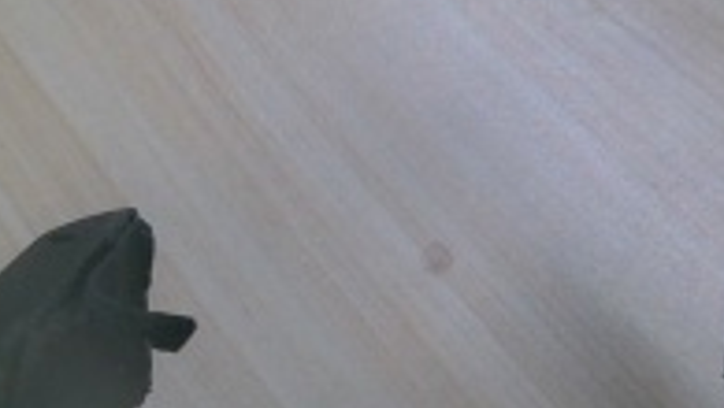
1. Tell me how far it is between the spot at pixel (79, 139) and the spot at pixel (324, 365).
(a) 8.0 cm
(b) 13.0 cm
a
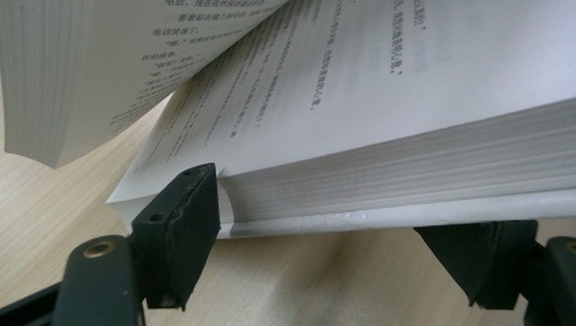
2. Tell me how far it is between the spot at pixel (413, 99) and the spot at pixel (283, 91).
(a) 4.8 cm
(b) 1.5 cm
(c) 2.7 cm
a
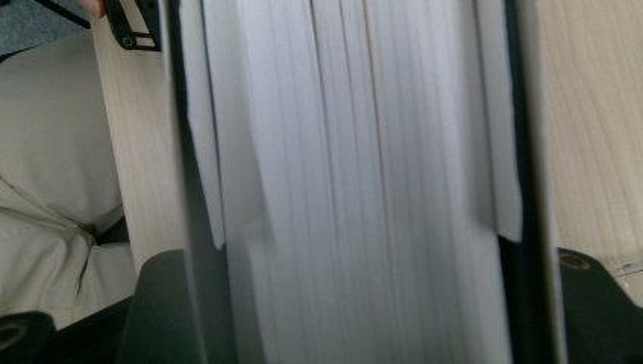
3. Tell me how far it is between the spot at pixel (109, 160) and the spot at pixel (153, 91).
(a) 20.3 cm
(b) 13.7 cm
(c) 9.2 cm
b
